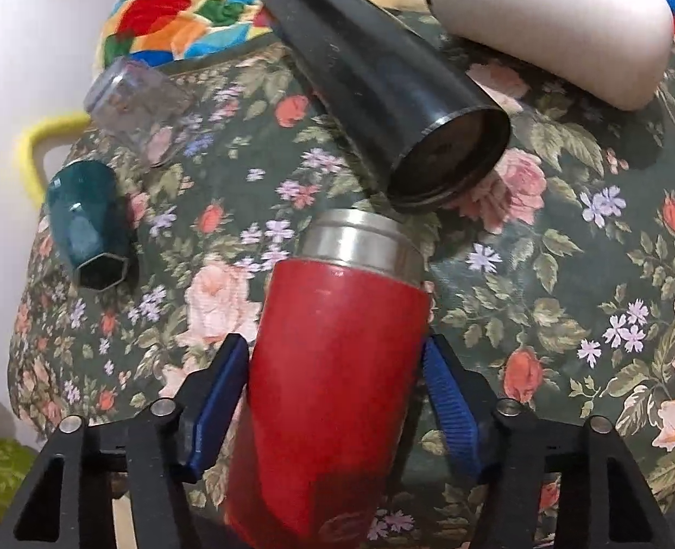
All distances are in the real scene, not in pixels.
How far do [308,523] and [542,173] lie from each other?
0.178m

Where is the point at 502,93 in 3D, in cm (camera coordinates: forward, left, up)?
(15.6, -9.6, 10.2)

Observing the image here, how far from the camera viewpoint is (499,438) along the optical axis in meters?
0.066

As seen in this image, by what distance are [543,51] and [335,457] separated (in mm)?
203

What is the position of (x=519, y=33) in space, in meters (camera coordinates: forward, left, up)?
(0.121, -0.096, 0.123)

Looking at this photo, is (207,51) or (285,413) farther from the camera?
(207,51)

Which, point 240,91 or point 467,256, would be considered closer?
point 467,256

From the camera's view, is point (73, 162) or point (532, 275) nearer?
point (532, 275)

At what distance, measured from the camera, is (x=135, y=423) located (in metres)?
0.066

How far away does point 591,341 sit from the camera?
0.115m

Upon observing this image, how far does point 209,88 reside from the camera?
24.3 cm

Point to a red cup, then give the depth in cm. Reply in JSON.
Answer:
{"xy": [332, 388], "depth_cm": 9.3}

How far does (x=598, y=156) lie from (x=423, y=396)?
152mm

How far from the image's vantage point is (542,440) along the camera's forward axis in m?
0.061

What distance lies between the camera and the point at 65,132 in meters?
0.954

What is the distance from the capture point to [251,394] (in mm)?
104

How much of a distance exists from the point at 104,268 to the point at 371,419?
0.674 ft

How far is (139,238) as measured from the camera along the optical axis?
22.6 centimetres
